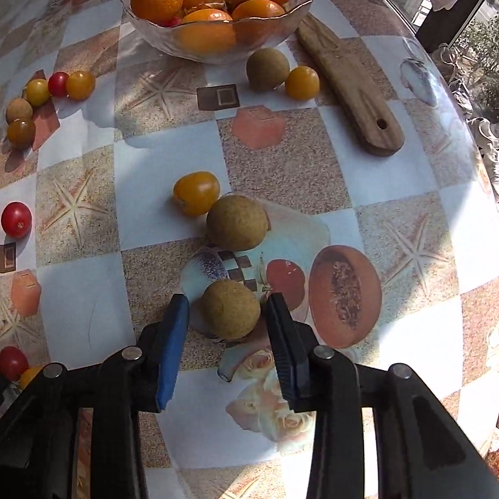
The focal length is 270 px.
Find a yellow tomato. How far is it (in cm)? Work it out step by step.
Pixel: (197, 191)
Edge pixels: (178, 203), (218, 182)
Span in the image = √((218 - 178)² + (203 - 182)²) = 45 px
Actual span ≈ 2.1 cm
Distance from the camera = focal length · actual span / span in the image = 270 · 2.1 / 45 = 12.6 cm
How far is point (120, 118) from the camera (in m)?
0.152
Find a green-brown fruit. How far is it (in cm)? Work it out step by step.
Pixel: (228, 306)
Edge pixels: (216, 281), (244, 336)
Span in the image = √((244 - 216)² + (336 - 281)²) = 62 px
Actual span ≈ 2.7 cm
Distance from the camera = focal length · actual span / span in the image = 270 · 2.7 / 62 = 11.8 cm
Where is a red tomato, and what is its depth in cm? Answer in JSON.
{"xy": [16, 218], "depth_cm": 12.7}
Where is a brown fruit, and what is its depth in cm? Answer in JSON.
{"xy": [21, 131], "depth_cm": 13.8}
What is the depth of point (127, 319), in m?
0.130
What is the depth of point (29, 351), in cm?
12.8
